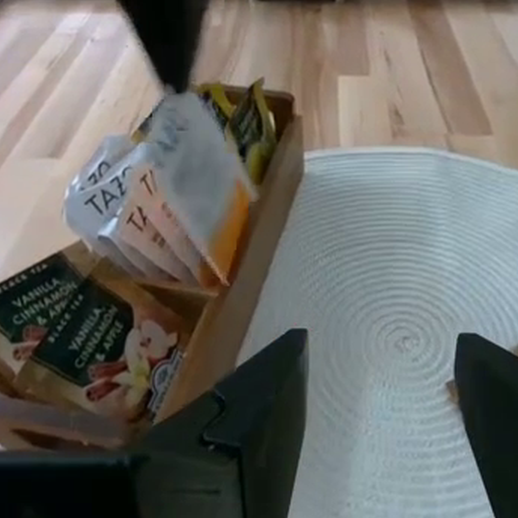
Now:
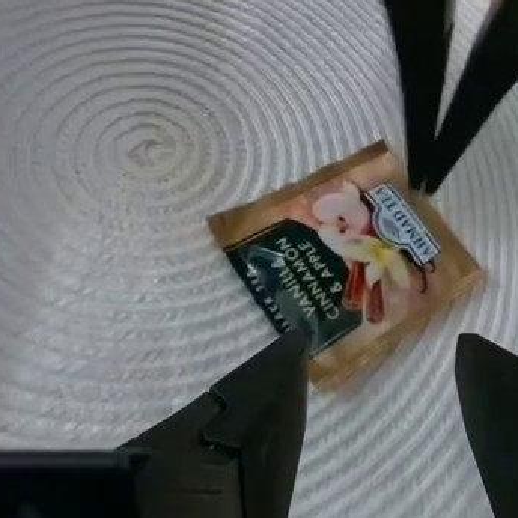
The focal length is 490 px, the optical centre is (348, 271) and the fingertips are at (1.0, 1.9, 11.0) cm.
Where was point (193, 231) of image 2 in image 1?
[436, 391]
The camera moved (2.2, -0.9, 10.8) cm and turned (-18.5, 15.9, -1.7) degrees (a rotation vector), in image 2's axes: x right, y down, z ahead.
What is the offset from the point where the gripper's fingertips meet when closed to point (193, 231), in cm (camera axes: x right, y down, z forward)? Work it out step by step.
Match in image 1: (436, 391)
Lens distortion: small
Without the rotation = (436, 391) rotated by (18.5, -15.9, 1.7) degrees = (296, 229)
Shift in x = 296 - 193 = 103 px
Pixels from centre = 296 - 348 = -52 px
Depth = (focal length · move right - pixels from centre · move ahead) / shift = (490 · 2.2 - (-52) · 10.8) / 103 = (1078 - (-561.6)) / 103 = 1639.6 / 103 = 15.9 cm
Right of the camera = (x - centre x) · depth / focal length = (193 - 348) · 15.9 / 490 = -5.0 cm
Down from the camera = (y - centre y) · depth / focal length = (231 - 271) · 15.9 / 490 = -1.3 cm
From the fingertips = (right, down, depth) - fingertips = (-5.0, -1.3, 15.9) - (1.0, 1.9, 11.0) = (-6.0, -3.2, 4.9) cm
If I closed now, would that point be between the fingertips? no
